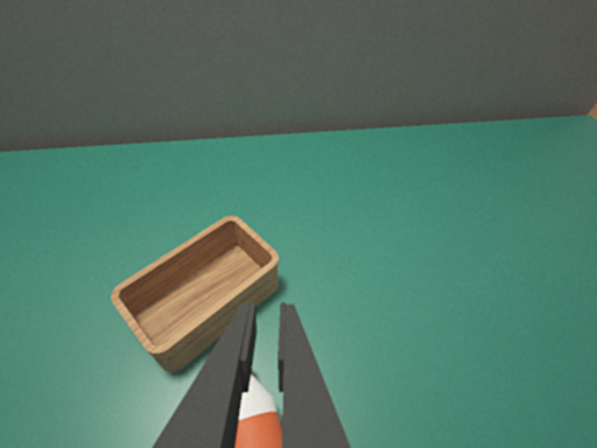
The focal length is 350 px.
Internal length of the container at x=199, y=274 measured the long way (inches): 6 in
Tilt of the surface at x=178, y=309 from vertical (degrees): 90°
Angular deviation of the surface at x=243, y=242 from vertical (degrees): 1°
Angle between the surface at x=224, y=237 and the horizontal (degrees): 90°
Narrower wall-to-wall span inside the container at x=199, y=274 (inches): 3 in
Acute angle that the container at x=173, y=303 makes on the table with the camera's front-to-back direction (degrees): 42°
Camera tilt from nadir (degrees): 39°
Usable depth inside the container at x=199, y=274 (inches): 2 in
